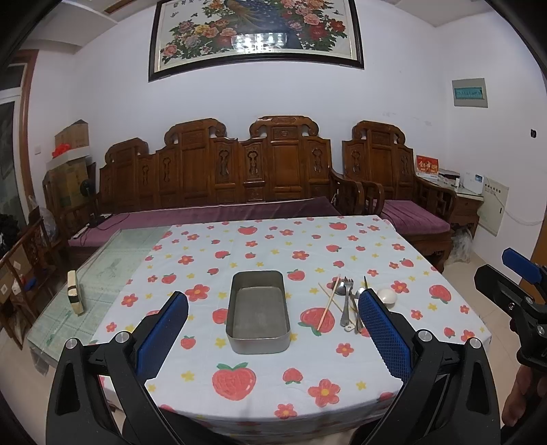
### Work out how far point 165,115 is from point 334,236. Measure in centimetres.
Roughly 159.3 cm in a straight line.

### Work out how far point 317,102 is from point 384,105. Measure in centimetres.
Roughly 61.4 cm in a straight line.

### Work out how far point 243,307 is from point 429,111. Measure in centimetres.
Roughly 223.1 cm in a straight line.

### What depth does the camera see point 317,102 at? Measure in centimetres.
The camera is 138.5 cm from point 317,102.

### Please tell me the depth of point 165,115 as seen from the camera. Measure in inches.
I'd say 54.0 in.

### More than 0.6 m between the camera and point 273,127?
Yes.

